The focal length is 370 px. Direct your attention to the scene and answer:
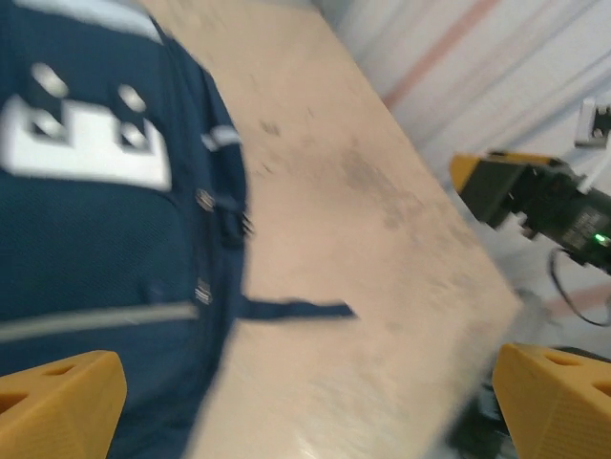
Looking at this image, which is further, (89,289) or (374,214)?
(374,214)

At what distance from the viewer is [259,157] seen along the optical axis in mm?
479

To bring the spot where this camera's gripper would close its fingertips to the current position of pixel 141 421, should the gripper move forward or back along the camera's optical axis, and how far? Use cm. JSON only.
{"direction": "forward", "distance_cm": 13.9}

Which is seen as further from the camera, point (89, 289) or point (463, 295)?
point (463, 295)

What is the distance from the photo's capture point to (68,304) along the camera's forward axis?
8.66 inches

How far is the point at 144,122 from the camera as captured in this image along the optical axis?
31.7 centimetres

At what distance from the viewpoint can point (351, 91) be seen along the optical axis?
2.247ft

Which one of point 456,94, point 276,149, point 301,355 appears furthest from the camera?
point 456,94

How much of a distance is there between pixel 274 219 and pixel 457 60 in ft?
1.606

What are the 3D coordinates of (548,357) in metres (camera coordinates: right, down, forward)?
(0.054, 0.029, 0.081)

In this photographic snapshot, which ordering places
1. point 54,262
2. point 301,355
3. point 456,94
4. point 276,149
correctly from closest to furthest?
point 54,262, point 301,355, point 276,149, point 456,94

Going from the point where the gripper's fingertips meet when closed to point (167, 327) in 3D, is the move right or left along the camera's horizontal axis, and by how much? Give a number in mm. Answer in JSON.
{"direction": "left", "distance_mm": 90}

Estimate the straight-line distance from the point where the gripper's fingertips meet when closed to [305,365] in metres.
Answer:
0.301

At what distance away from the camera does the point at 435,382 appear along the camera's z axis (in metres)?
0.461

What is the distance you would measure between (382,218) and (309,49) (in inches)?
13.67

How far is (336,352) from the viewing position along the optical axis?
40.3 centimetres

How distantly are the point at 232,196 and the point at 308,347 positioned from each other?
0.571 feet

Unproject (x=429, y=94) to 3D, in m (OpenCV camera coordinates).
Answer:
(0.250, -0.260, 0.726)

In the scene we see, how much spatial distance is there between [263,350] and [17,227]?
0.739 feet

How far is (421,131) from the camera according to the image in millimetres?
758

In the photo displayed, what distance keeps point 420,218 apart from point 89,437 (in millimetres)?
586

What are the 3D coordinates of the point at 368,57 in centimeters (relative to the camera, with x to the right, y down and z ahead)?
(14.1, -35.9, 78.7)

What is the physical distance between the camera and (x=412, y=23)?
27.82 inches

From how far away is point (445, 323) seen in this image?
52.3 cm

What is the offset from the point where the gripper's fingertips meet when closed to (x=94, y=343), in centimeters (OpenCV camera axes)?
(-12.1, 3.3, 11.9)

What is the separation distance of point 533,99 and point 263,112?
45.2cm

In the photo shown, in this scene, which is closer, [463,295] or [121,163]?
[121,163]
